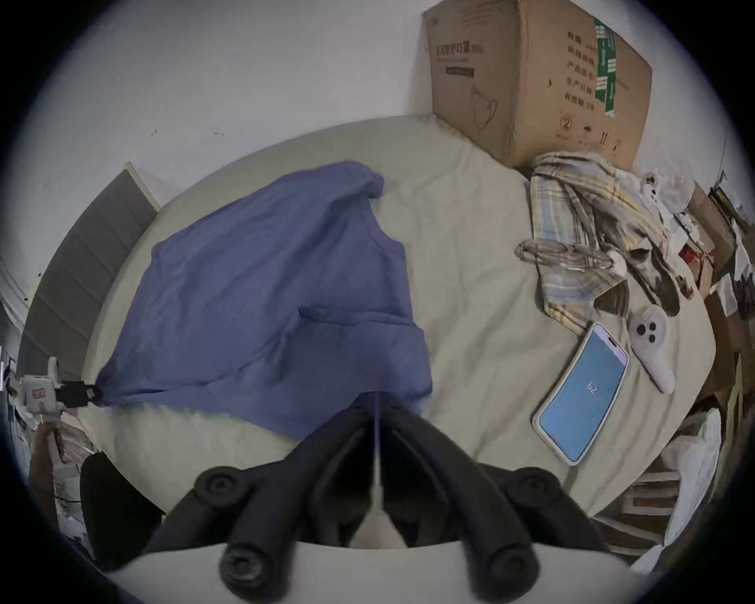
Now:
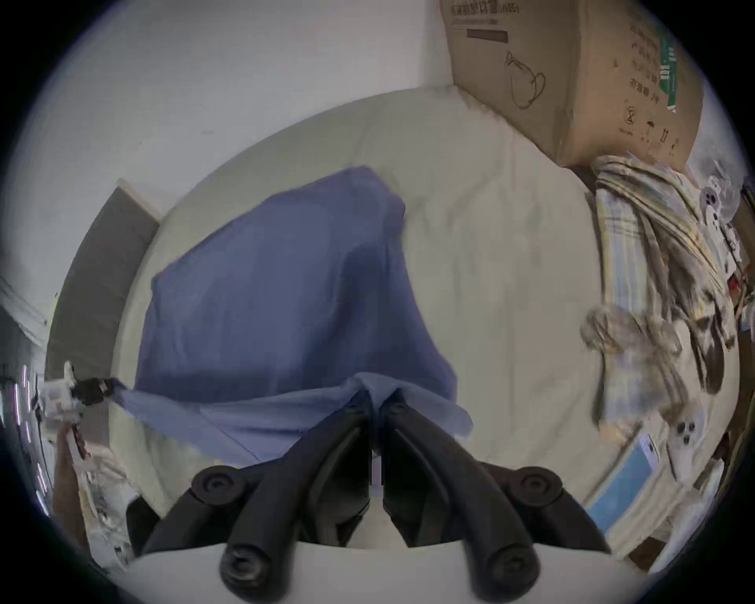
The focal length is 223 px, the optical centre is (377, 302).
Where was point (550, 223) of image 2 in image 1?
[489, 195]
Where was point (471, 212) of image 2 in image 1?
[430, 189]
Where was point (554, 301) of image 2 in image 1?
[490, 235]
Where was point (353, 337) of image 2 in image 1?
[342, 253]
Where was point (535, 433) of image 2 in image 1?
[487, 314]
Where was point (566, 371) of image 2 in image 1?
[505, 275]
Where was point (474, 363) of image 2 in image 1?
[430, 265]
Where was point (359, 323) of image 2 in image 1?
[347, 245]
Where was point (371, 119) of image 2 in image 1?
[363, 134]
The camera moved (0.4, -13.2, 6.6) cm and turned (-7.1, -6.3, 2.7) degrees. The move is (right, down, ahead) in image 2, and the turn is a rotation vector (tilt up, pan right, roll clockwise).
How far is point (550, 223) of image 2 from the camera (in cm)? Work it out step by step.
Match in image 1: (489, 195)
Lens distortion: too large to triangulate
Estimated depth ~ 20.7 cm
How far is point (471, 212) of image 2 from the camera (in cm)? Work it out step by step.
Match in image 1: (430, 189)
Lens distortion: too large to triangulate
Estimated depth ~ 24.0 cm
